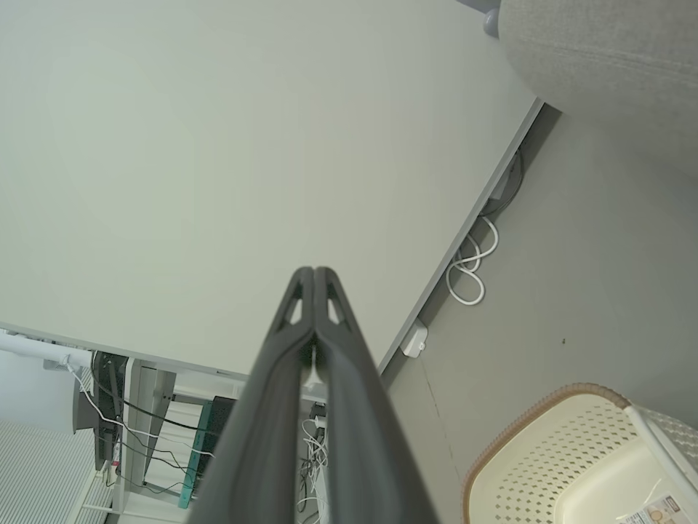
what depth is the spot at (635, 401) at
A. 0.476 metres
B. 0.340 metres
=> A
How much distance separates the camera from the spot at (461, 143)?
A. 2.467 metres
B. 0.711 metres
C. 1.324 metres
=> B
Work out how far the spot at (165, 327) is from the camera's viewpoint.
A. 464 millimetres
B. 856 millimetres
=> B
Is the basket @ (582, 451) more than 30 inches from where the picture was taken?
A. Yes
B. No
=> B
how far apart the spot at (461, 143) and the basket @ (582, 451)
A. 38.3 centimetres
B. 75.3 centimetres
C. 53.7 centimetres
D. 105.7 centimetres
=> C
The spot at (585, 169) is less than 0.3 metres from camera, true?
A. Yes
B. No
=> B
